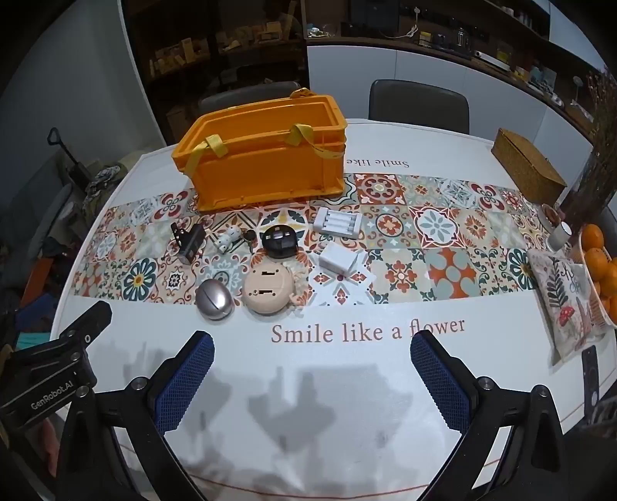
I want to know how far the spot at <450, 204> is from the spot at <172, 245>.
A. 1158mm B. 557mm C. 268mm
B
Give the depth of the spot at <172, 245> relative to the camera.
A. 245mm B. 399mm
B
what depth is the spot at <405, 231> at
A. 382mm B. 772mm
A
